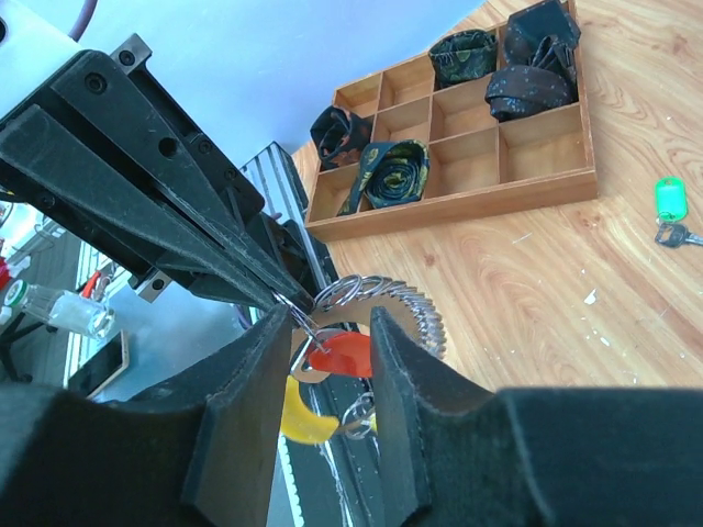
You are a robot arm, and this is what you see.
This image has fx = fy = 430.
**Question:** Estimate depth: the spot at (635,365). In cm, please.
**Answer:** It's about 35.4 cm away.

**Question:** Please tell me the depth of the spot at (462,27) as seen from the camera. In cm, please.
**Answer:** The spot at (462,27) sits about 65.6 cm away.

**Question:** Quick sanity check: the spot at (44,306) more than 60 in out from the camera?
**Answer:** Nope

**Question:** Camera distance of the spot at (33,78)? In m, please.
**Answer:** Around 0.151 m.

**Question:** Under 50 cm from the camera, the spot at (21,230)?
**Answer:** Nope

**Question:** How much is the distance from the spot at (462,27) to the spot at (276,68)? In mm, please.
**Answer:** approx 302 mm

